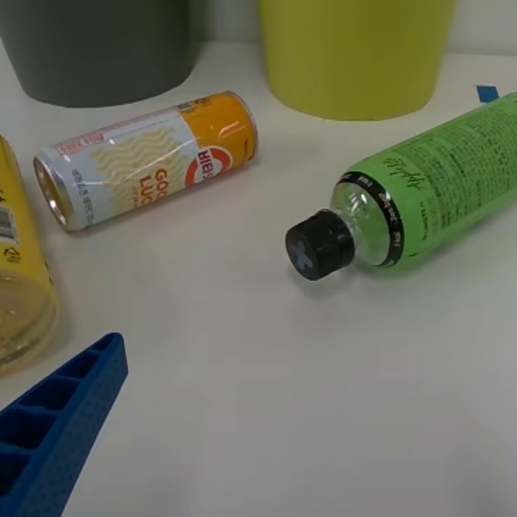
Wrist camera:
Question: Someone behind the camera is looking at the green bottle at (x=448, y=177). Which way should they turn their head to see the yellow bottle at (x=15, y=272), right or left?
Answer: left

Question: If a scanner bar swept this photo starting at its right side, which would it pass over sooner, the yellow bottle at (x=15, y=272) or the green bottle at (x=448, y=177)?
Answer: the green bottle

